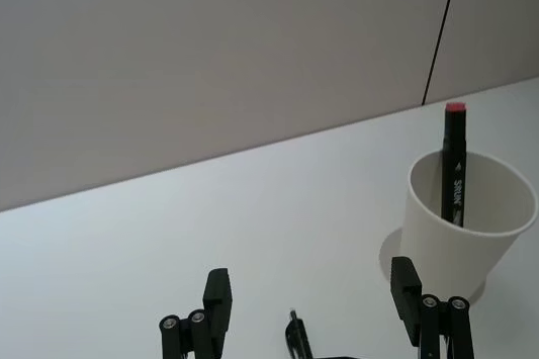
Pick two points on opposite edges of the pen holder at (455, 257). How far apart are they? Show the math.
True span ≈ 7.4 cm
Edges: (405, 219), (520, 233)
Span in pixels = √((520 − 405)² + (233 − 219)²) = 116 px
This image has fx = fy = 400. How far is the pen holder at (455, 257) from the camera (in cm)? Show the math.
Distance from the camera = focal length × true span ÷ span in pixels = 400 × 7.4 ÷ 116 = 25.5 cm
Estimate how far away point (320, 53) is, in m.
0.441
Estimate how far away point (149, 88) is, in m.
0.379
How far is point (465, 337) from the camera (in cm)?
14.5
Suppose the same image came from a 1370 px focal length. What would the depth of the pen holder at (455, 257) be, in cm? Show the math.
Distance from the camera = focal length × true span ÷ span in pixels = 1370 × 7.4 ÷ 116 = 87.4 cm
